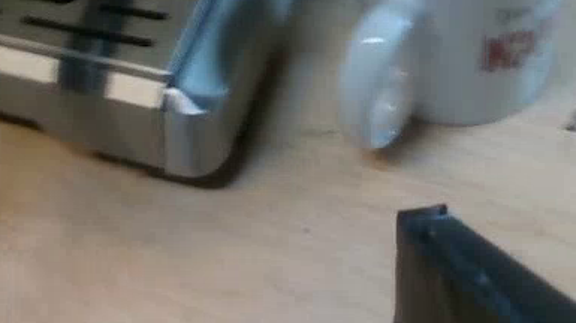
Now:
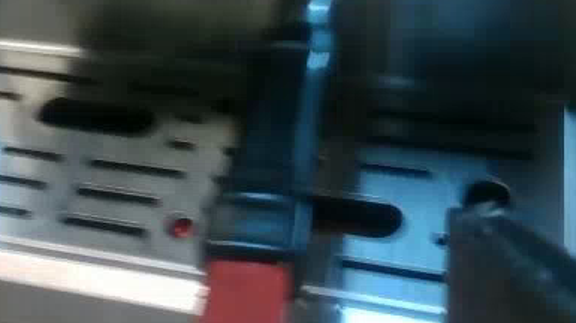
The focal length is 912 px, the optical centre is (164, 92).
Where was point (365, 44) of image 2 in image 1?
out of view
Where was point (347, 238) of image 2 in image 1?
[36, 2]
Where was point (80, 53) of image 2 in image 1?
out of view
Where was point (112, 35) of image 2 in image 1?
out of view
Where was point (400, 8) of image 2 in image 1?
out of view
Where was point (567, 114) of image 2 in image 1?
out of view
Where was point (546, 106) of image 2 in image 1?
out of view
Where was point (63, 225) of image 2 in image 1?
out of view
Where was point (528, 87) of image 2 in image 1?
out of view
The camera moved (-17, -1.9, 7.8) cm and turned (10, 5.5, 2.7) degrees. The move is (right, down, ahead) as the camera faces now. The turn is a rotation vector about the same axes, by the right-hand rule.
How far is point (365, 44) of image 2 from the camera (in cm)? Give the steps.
Match in image 1: out of view, so can't triangulate
Depth by eye: about 38.9 cm
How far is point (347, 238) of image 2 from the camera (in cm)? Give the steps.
Match in image 1: (36, 2)
Lens distortion: small
With the camera's turn undone = (36, 2) rotated by (-10, -5.5, -2.7) degrees = (-55, 170)
Parallax in x = -55 - 347 = -402 px
Pixels from centre = -55 - 164 = -219 px
Depth = (focal length * move right - pixels from centre * move ahead) / parallax = (912 * (-17) - (-219) * 7.8) / (-402) = (-15504 - (-1708.2)) / (-402) = -13795.8 / (-402) = 34.3 cm
